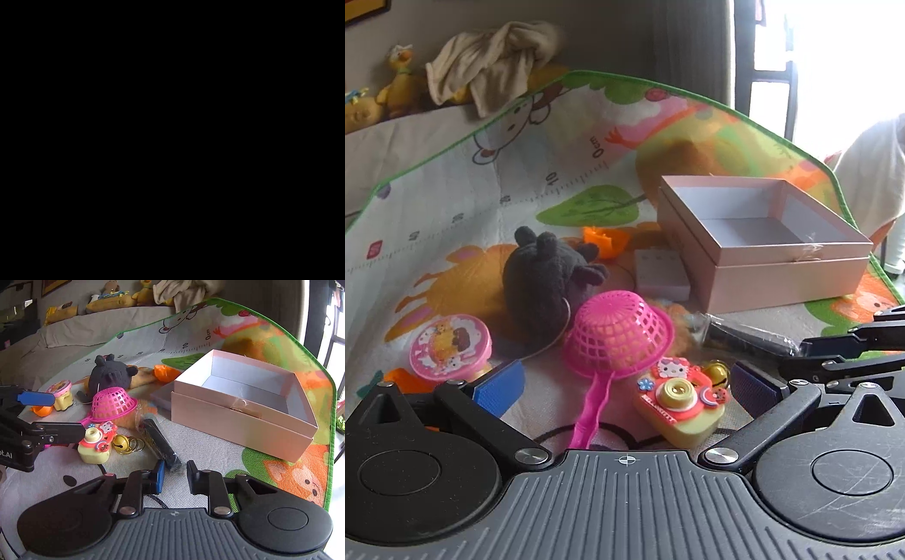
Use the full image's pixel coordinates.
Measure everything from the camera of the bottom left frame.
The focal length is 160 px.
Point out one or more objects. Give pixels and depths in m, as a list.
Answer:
- empty pink box (237, 418): 0.181 m

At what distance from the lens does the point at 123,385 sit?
0.822ft

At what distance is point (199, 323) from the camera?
0.50 meters

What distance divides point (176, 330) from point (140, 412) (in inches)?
20.80

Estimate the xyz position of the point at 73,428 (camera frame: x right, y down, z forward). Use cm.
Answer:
(-8.8, 0.3, 12.1)

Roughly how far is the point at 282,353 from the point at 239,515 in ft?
1.38

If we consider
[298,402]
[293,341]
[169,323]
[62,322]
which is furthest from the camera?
[62,322]

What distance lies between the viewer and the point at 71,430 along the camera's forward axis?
4.69 inches

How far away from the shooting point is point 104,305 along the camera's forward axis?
35.39 inches

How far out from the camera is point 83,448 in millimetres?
161

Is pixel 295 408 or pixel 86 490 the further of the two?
pixel 295 408

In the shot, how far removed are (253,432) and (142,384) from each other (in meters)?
0.23

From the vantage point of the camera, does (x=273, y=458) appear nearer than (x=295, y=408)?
Yes

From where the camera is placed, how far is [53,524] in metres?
0.04

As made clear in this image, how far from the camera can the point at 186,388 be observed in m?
0.19

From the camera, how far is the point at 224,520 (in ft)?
0.17

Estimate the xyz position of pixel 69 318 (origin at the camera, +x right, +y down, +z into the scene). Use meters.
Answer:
(-1.020, -1.041, 1.041)

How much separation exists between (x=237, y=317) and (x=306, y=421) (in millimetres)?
403
